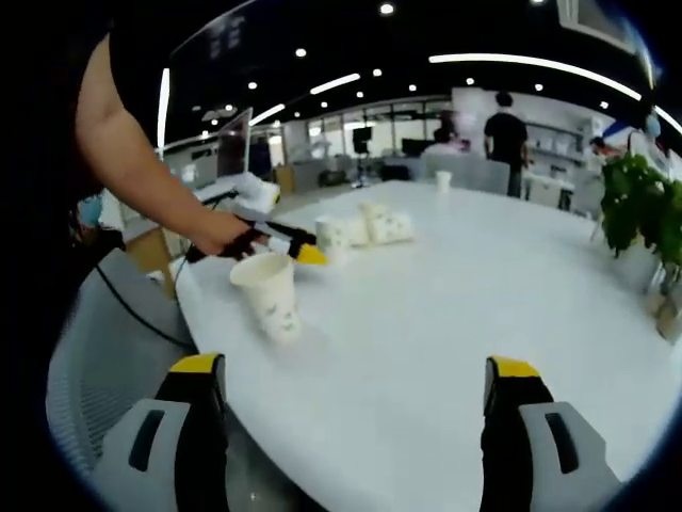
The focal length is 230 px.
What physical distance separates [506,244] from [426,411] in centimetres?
43.1

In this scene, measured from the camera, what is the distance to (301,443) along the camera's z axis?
140mm

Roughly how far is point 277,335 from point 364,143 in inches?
197.07

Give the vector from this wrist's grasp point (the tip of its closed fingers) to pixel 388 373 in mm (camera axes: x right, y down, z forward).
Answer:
(24, 61, 77)

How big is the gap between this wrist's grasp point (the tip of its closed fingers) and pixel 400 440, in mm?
99

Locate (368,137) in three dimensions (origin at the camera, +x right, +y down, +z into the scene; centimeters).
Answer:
(32.1, -260.3, 435.4)

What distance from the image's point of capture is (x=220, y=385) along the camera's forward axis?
0.076 m

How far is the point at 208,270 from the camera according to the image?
17.38 inches

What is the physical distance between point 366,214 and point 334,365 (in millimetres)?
351

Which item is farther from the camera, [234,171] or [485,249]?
[234,171]

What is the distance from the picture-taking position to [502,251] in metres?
0.409

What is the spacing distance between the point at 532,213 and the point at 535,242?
33.6cm

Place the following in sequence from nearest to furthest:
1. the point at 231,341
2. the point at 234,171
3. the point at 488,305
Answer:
the point at 231,341 < the point at 488,305 < the point at 234,171

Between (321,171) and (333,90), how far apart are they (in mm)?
2310

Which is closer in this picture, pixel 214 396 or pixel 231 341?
pixel 214 396

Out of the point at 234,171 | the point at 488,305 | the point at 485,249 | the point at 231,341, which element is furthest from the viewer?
the point at 234,171

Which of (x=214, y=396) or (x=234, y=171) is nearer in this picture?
(x=214, y=396)

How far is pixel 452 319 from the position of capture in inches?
10.35

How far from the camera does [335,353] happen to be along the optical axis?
235mm

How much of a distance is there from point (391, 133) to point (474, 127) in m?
2.844

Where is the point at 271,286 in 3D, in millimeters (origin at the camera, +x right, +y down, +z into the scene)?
(-81, 28, 211)

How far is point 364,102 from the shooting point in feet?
15.634

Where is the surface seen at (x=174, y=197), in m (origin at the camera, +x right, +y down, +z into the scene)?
(-0.260, -0.088, 0.244)

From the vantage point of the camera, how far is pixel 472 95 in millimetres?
3336

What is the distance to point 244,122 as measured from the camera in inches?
22.57

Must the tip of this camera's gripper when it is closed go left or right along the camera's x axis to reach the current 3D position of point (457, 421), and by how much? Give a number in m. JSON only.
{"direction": "right", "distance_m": 0.080}

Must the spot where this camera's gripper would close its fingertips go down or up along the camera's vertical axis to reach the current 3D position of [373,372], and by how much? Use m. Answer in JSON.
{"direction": "down", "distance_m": 0.060}
